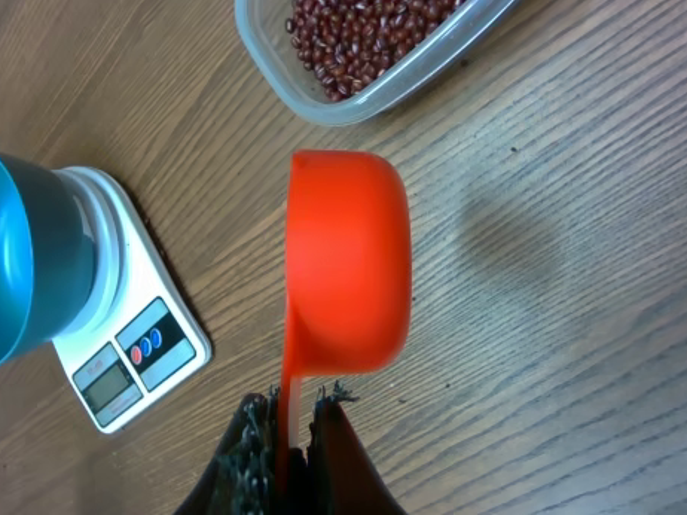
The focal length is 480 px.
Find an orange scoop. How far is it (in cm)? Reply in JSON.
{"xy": [348, 216], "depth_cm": 9.4}
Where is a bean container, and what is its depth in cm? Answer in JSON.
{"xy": [269, 37], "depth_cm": 26.7}
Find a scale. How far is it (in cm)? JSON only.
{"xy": [134, 346], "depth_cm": 38.9}
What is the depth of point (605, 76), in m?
0.24
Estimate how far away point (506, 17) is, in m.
0.26
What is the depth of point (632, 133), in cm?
23.6
